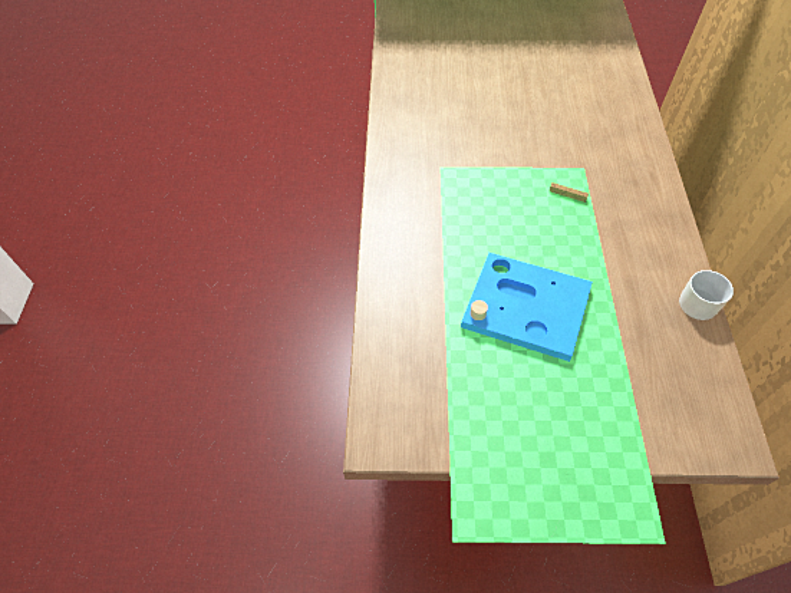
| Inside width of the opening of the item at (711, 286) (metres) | 0.05 |
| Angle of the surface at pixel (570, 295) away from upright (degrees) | 90 |
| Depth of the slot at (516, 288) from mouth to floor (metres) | 0.01 |
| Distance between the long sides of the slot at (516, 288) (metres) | 0.03 |
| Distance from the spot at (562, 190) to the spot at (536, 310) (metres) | 0.25 |
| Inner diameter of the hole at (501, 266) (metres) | 0.03 |
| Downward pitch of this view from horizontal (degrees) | 54 |
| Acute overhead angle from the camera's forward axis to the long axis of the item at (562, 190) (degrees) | 64 |
